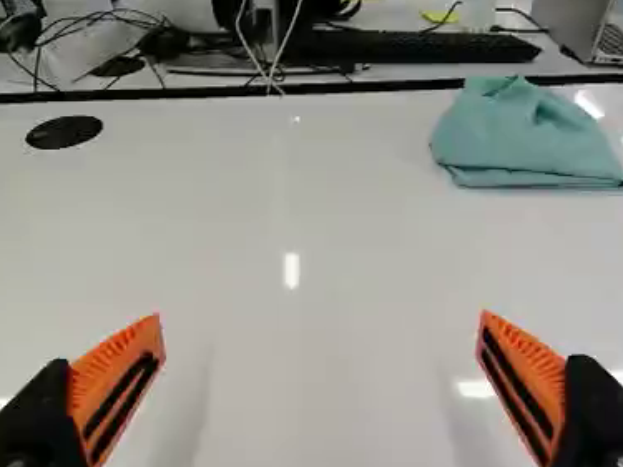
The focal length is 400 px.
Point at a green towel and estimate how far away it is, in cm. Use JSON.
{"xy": [507, 132], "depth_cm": 43.2}
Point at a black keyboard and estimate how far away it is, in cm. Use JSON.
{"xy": [308, 47], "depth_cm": 65.9}
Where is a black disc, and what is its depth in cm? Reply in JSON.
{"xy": [60, 132], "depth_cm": 50.8}
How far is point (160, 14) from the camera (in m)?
0.658
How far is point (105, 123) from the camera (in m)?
0.526
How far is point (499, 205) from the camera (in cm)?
39.4
